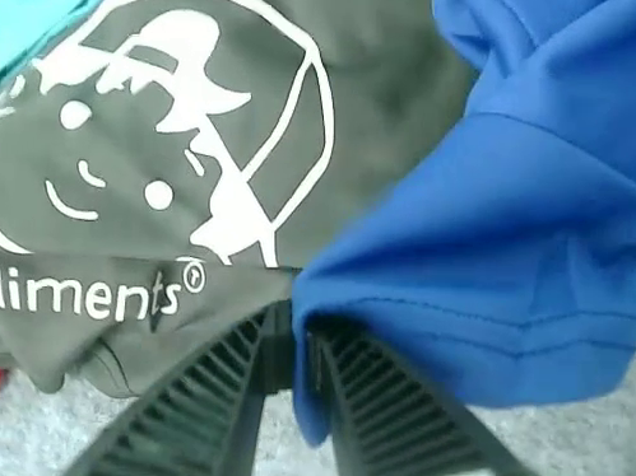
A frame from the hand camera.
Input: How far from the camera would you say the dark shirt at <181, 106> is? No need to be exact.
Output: Roughly 195 millimetres from the viewpoint.
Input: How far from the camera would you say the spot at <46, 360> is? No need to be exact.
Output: Roughly 232 millimetres from the viewpoint.
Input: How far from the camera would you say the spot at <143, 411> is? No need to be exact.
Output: Roughly 95 millimetres from the viewpoint.
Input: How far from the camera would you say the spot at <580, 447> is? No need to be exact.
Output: Roughly 193 millimetres from the viewpoint.
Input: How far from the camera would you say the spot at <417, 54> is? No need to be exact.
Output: Roughly 183 millimetres from the viewpoint.
